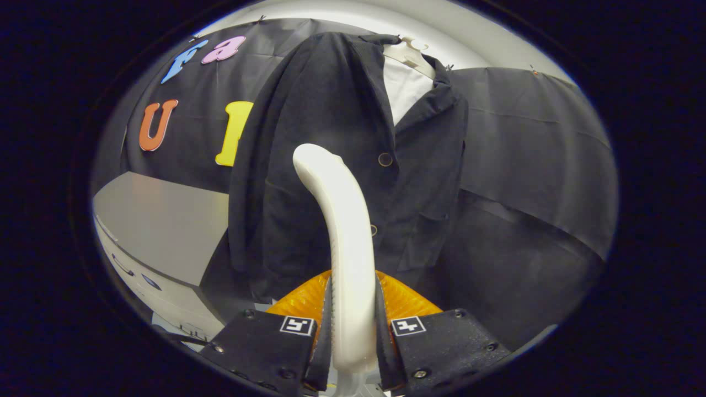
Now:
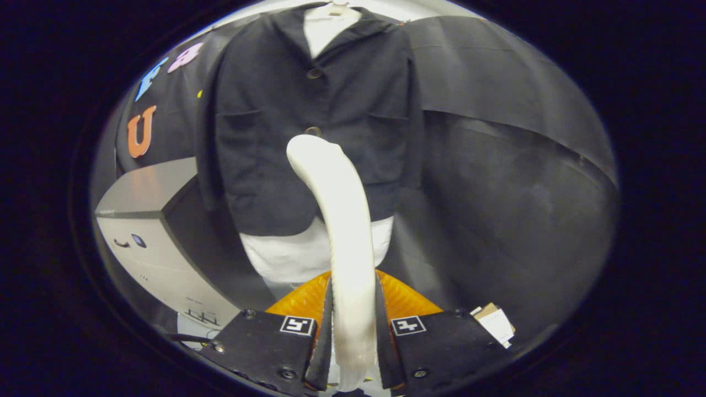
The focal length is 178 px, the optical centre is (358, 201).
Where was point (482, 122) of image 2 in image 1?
[500, 205]
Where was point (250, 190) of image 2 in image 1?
[294, 272]
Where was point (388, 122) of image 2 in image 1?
[432, 219]
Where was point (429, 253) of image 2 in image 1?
hidden
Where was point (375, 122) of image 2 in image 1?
[422, 221]
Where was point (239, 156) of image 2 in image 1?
[289, 241]
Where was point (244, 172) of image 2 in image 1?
[292, 256]
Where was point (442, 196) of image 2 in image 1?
[446, 266]
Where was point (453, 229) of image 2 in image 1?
[449, 294]
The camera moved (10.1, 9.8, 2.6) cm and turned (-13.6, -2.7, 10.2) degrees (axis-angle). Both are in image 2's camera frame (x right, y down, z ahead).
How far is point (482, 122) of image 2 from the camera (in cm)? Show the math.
In image 1: (500, 205)
Lens distortion: too large to triangulate
Depth ~ 36.6 cm
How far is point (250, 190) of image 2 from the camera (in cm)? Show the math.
In image 1: (294, 272)
Lens distortion: too large to triangulate
Depth ~ 24.0 cm
